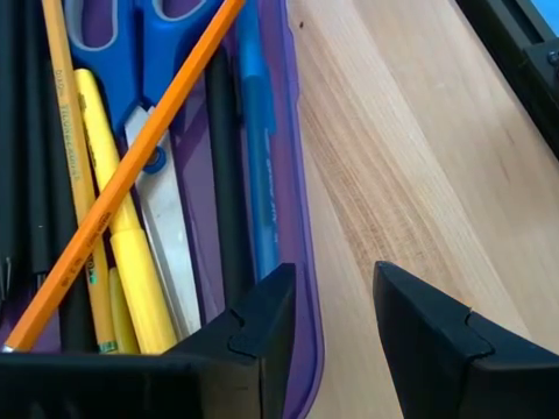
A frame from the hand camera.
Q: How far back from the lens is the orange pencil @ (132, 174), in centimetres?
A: approx. 12.3 cm
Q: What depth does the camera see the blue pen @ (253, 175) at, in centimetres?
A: approx. 13.3 cm
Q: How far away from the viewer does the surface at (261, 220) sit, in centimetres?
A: approx. 12.9 cm
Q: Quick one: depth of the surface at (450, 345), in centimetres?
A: approx. 6.1 cm
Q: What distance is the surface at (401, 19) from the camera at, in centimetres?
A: approx. 18.1 cm
